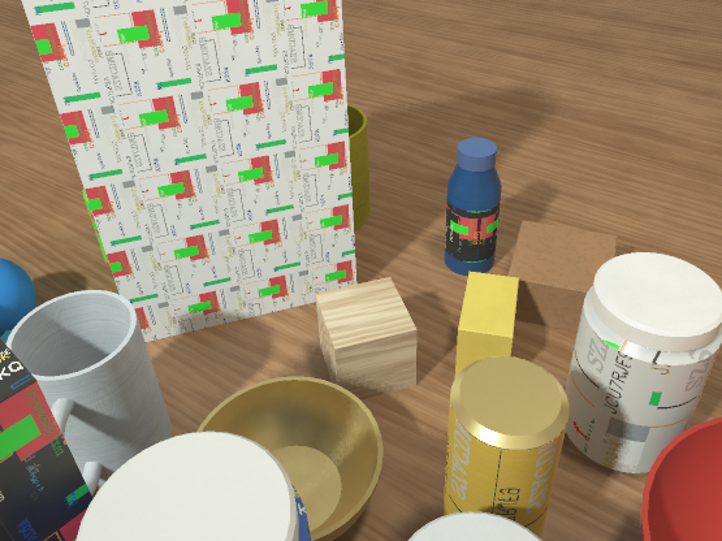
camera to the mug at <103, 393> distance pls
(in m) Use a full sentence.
The mug at <103, 393> lies at roughly 0.389 meters from the camera.
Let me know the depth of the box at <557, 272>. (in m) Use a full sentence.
From the look of it, the box at <557, 272> is 0.513 meters from the camera.
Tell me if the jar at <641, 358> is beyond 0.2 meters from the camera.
yes
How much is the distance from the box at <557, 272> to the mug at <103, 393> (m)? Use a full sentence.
The box at <557, 272> and the mug at <103, 393> are 0.324 meters apart.
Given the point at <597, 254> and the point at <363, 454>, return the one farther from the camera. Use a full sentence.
Between the point at <363, 454> and the point at <597, 254>, the one that lies farther from the camera is the point at <597, 254>.
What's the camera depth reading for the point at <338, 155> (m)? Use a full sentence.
Measured from the camera, the point at <338, 155> is 0.480 meters away.
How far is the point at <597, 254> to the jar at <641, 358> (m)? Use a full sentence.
A string stretched from the point at <597, 254> to the jar at <641, 358> would measure 0.175 meters.
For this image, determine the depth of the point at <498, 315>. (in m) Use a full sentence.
The z-distance from the camera to the point at <498, 315> is 0.468 meters.
